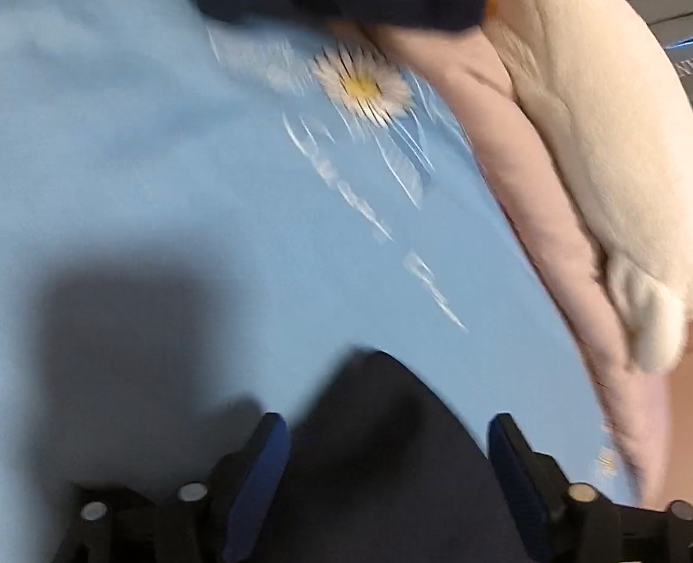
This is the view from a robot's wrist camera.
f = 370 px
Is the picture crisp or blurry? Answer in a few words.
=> Somewhat blurry
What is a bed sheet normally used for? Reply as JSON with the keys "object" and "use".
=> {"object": "bed sheet", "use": "covering a mattress"}
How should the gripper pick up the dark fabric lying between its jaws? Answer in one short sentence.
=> Pinch a fold of the fabric gently and lift it slowly so it doesn't drag the sheet along.
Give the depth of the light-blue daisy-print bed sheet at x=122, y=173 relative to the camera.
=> The camera is 14.5 cm from the light-blue daisy-print bed sheet at x=122, y=173.
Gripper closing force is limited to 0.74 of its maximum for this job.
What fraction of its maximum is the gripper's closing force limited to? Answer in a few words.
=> 0.74 of maximum
